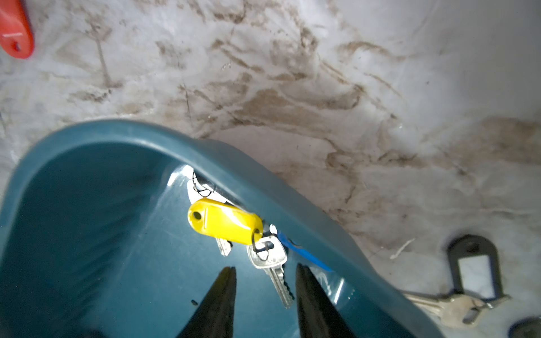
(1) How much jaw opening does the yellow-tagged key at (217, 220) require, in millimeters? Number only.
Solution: 21
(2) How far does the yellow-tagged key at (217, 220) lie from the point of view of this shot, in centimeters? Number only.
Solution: 11.6
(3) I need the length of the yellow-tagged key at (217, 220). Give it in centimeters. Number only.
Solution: 4.8
